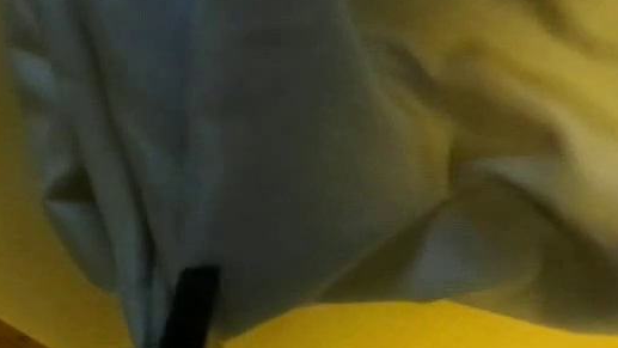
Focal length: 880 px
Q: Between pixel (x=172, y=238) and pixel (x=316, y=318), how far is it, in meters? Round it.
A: Roughly 0.10 m.
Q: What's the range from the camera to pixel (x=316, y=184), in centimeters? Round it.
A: The depth is 16 cm.
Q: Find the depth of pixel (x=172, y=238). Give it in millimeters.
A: Its depth is about 170 mm.
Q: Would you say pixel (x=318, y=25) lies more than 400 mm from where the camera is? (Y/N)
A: N
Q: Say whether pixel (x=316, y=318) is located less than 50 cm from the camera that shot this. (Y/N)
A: Y
